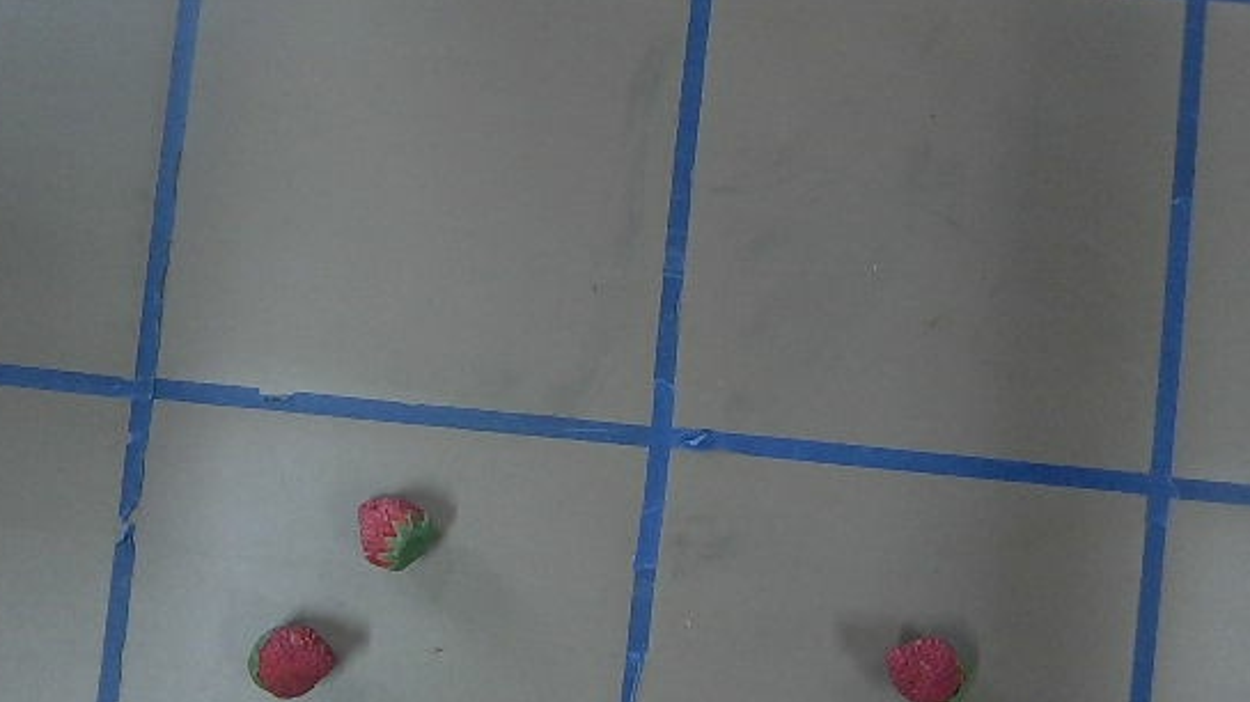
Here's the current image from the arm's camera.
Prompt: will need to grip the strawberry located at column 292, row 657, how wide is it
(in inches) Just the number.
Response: 1.3

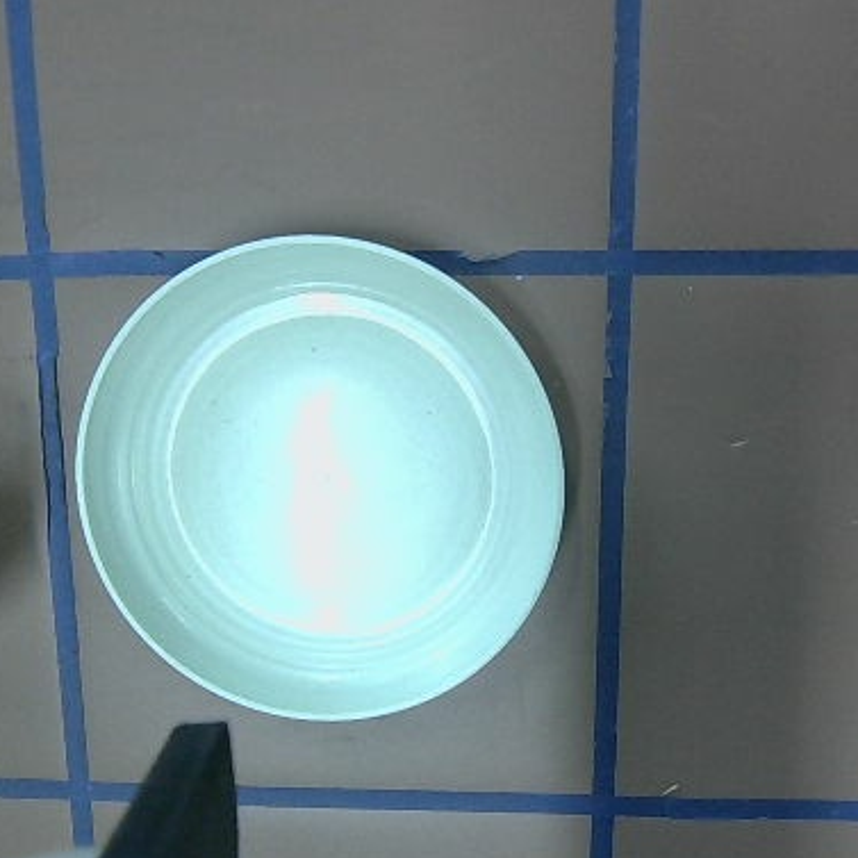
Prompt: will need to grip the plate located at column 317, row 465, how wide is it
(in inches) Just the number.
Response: 7.7

